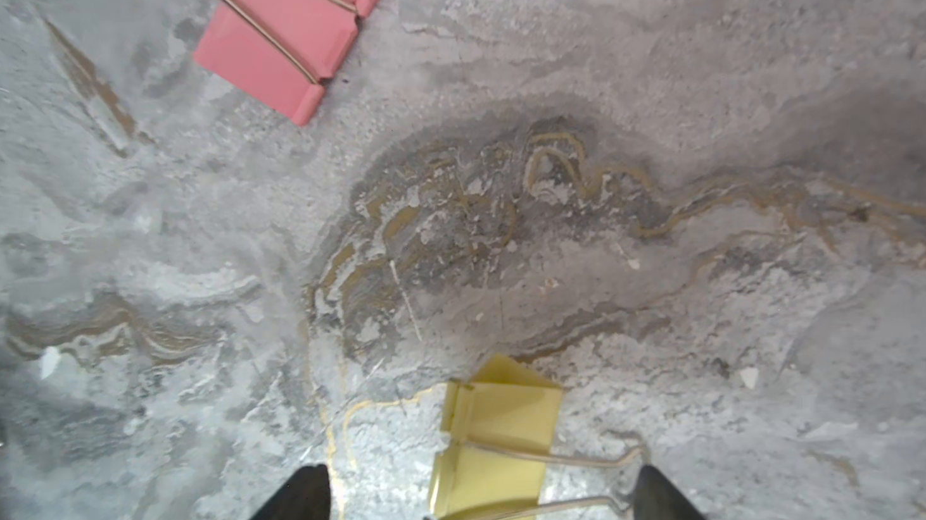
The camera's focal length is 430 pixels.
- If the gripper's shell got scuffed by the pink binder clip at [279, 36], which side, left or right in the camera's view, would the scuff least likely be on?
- Right
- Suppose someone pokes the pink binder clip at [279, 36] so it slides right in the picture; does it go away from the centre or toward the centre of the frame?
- Toward the centre
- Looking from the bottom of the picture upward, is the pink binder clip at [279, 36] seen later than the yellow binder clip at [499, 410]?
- Yes
